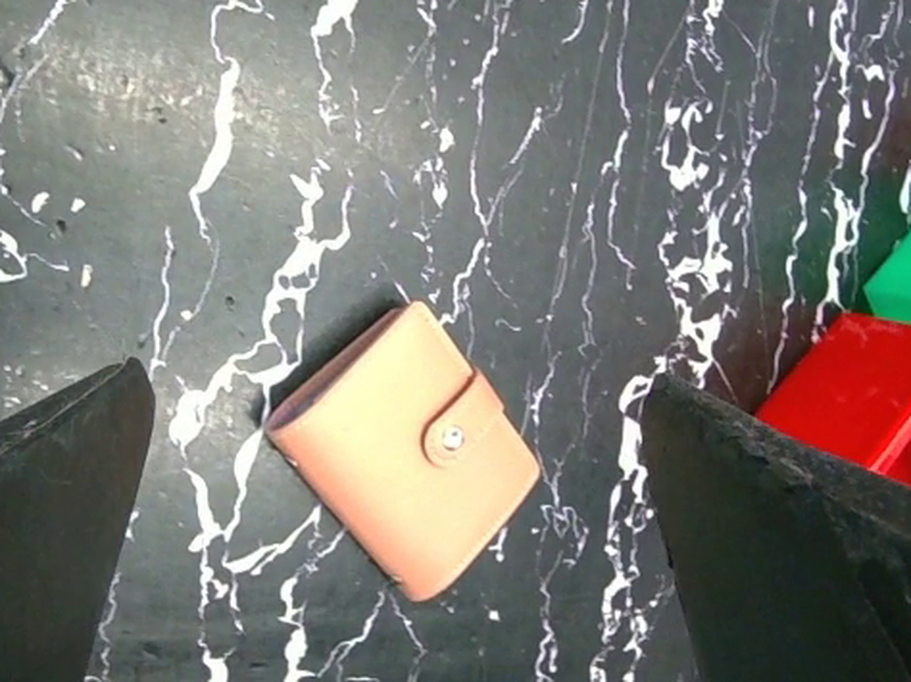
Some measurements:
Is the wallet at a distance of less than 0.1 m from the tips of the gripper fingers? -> No.
